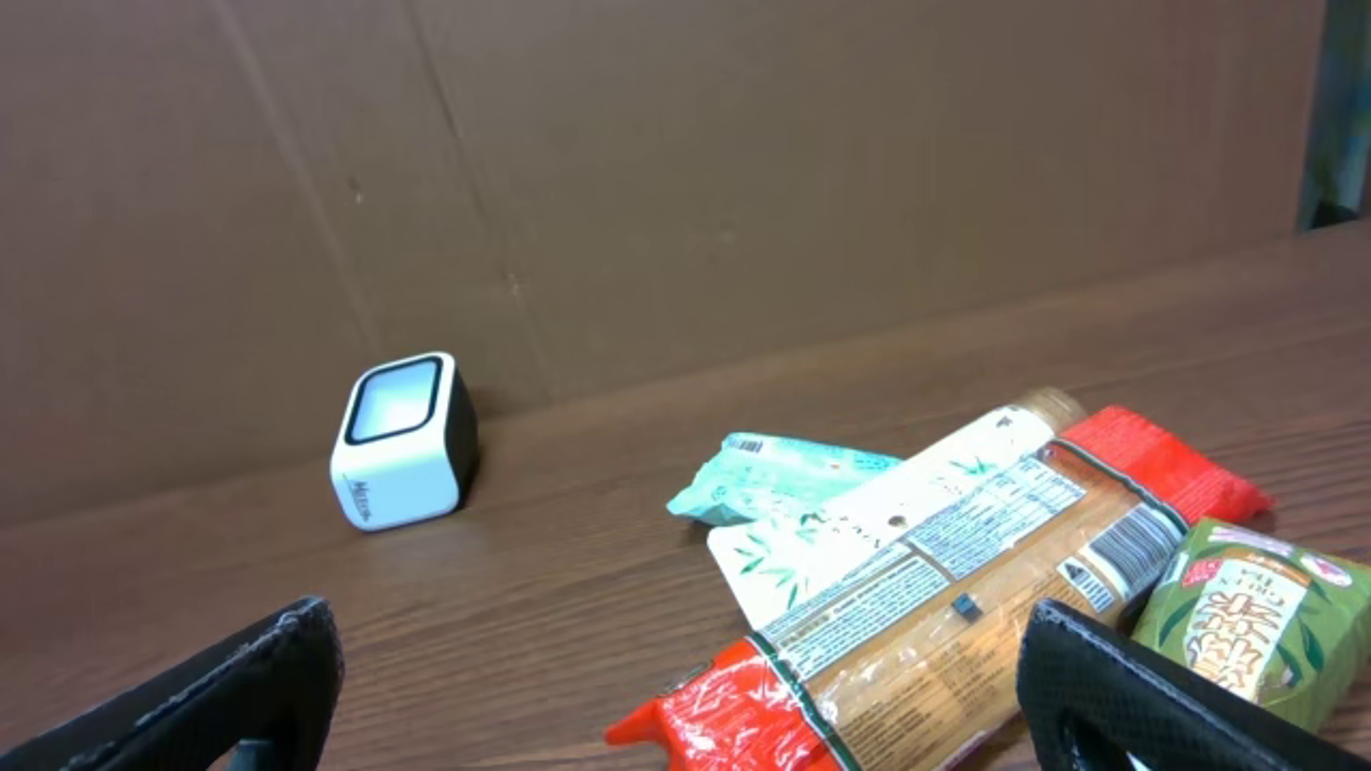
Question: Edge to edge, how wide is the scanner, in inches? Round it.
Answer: 4 inches.

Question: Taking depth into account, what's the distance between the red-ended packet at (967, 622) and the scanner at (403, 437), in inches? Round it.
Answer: 16 inches.

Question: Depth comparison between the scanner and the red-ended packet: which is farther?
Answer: The scanner.

